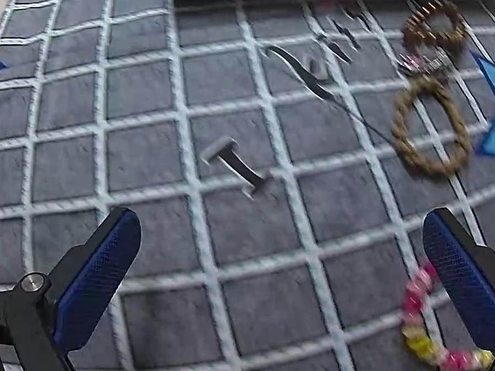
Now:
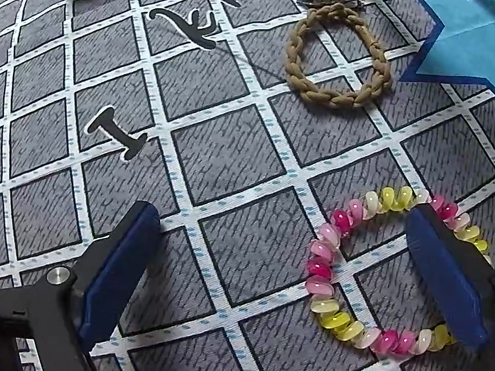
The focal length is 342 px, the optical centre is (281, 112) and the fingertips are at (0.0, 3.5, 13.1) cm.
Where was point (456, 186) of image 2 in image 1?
out of view
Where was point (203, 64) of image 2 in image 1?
[320, 114]
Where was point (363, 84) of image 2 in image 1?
[449, 155]
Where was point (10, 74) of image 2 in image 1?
[102, 77]
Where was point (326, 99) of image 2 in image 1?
[424, 164]
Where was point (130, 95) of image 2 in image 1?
[251, 131]
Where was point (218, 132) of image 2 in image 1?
[336, 181]
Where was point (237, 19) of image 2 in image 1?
[349, 75]
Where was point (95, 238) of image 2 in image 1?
[219, 268]
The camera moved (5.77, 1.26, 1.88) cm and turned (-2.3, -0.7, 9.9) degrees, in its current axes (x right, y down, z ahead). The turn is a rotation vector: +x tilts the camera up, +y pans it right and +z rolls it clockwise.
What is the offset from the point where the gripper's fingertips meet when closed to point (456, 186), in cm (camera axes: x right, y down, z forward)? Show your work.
Same point in image 1: out of view, so can't triangulate
Depth ≈ 12.5 cm
Right of the camera ≈ 7.1 cm
Down from the camera ≈ 3.0 cm
Offset = (right, down, depth) − fingertips = (7.1, 3.0, 12.5) − (0.0, 3.5, 13.1) = (7.1, -0.5, -0.6) cm
If I closed now, would that point be between the fingertips? no
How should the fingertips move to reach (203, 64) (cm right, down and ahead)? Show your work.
Same point in image 1: (320, 114)
Lens distortion: small
Without the rotation = (320, 114) rotated by (2.3, 0.7, -9.9) degrees = (323, 93)
Parallax in x = 323 − 203 = 120 px
Pixels from centre = 323 − 281 = 42 px
Depth = (focal length × move right − pixels from centre × move ahead) / parallax = (342 × 5.77 − 42 × 1.88) / 120 = (1973.34 − 78.96) / 120 = 1894.38 / 120 = 15.8 cm
Right of the camera = (x − centre x) × depth / focal length = (203 − 281) × 15.8 / 342 = -3.6 cm
Down from the camera = (y − centre y) × depth / focal length = (64 − 112) × 15.8 / 342 = -2.2 cm
Offset = (right, down, depth) − fingertips = (-3.6, -2.2, 15.8) − (0.0, 3.5, 13.1) = (-3.6, -5.7, 2.7) cm
If I closed now, would that point be between the fingertips? no
